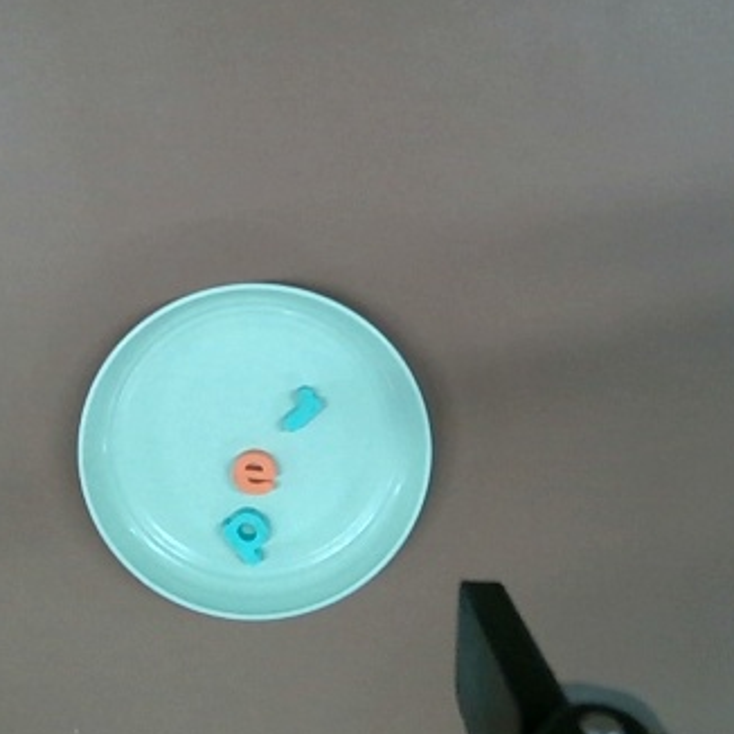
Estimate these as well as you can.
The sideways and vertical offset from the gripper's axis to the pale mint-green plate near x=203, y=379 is 2.2 cm left and 3.5 cm down.
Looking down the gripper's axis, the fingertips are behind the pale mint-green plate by 33.6 cm.
